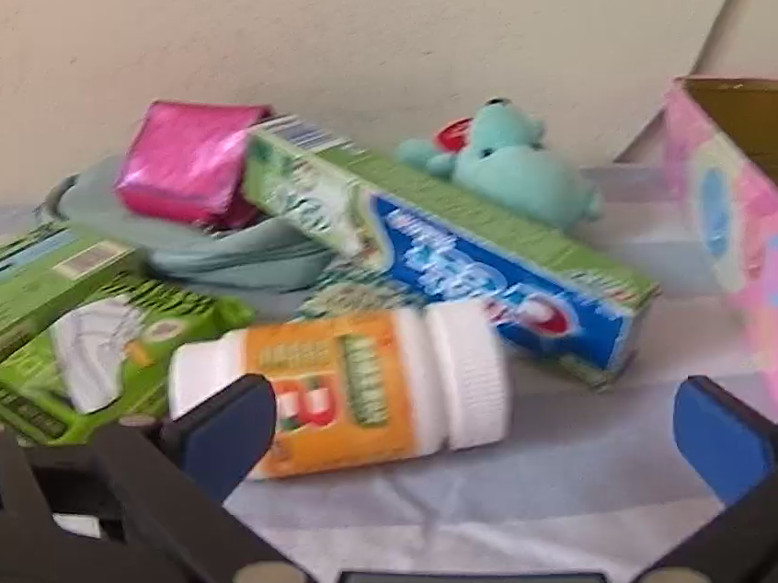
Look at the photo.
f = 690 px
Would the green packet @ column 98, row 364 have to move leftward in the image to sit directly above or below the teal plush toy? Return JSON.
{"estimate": "no"}
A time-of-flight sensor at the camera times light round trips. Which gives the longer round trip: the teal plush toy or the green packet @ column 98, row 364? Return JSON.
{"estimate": "the teal plush toy"}
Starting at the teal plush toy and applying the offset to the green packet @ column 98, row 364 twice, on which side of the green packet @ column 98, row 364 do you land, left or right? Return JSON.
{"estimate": "left"}
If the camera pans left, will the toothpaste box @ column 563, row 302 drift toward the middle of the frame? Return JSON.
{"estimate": "no"}
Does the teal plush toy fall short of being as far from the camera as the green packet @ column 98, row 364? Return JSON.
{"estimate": "no"}
